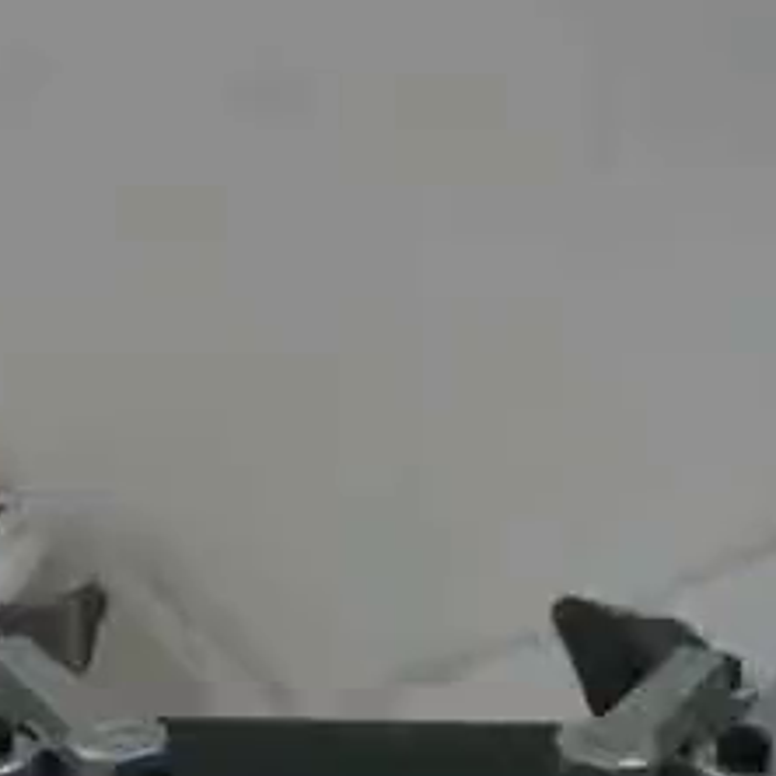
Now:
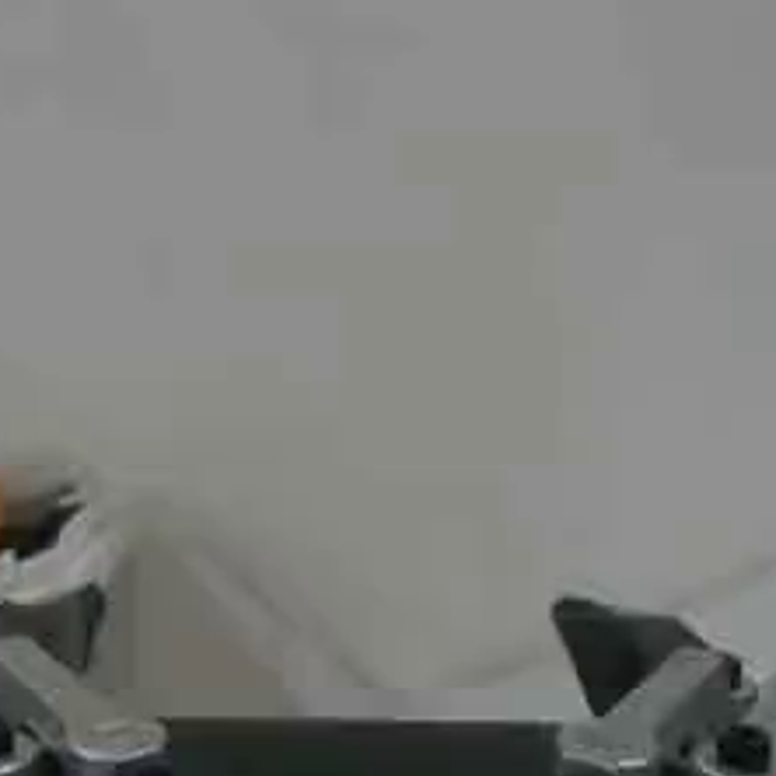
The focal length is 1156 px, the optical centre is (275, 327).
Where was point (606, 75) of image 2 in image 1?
[522, 108]
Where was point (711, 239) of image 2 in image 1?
[617, 269]
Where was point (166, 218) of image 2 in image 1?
[94, 230]
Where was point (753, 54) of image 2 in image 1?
[660, 94]
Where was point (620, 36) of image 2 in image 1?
[536, 72]
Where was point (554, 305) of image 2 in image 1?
[467, 328]
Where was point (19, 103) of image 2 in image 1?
out of view
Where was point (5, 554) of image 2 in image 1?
out of view
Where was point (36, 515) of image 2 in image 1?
out of view
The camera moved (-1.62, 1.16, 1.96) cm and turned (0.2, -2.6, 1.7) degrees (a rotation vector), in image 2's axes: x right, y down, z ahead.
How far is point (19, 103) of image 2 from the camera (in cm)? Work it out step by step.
In image 1: out of view, so can't triangulate
Depth by eye ≈ 73.4 cm
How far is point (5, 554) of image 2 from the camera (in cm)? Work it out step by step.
In image 1: out of view, so can't triangulate
Depth by eye ≈ 72.7 cm
